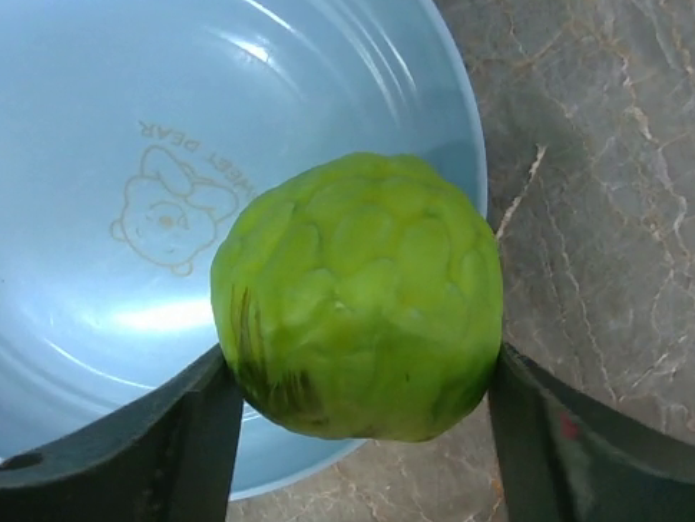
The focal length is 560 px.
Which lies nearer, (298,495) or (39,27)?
(39,27)

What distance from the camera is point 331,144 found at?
181mm

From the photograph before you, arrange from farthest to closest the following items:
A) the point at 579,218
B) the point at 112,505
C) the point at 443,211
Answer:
the point at 579,218, the point at 443,211, the point at 112,505

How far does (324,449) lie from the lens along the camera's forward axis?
186mm

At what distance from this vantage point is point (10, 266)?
0.192 meters

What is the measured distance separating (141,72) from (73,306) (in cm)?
8.2

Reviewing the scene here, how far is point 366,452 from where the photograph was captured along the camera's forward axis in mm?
219

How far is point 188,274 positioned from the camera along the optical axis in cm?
19.4

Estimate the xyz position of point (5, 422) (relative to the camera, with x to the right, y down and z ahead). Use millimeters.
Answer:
(-115, 54, 190)

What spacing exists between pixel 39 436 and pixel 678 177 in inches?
9.38

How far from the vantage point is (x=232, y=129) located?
0.596 ft

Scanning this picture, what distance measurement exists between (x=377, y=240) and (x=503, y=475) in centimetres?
7.1

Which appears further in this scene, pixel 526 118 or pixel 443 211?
pixel 526 118

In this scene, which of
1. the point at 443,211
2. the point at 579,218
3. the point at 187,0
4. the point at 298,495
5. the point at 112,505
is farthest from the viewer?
the point at 298,495

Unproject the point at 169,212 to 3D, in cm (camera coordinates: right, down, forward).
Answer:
(-5.9, -1.6, 18.9)

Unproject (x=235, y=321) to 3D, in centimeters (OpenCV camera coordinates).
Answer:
(-2.4, 1.3, 12.3)

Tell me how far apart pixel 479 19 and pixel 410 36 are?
34mm

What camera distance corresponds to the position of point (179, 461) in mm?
103

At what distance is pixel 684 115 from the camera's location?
0.609 ft

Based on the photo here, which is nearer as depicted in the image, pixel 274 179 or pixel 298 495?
pixel 274 179

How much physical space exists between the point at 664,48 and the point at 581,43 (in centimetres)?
2.8

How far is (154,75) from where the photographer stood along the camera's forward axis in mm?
178

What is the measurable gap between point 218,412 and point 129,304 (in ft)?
0.277
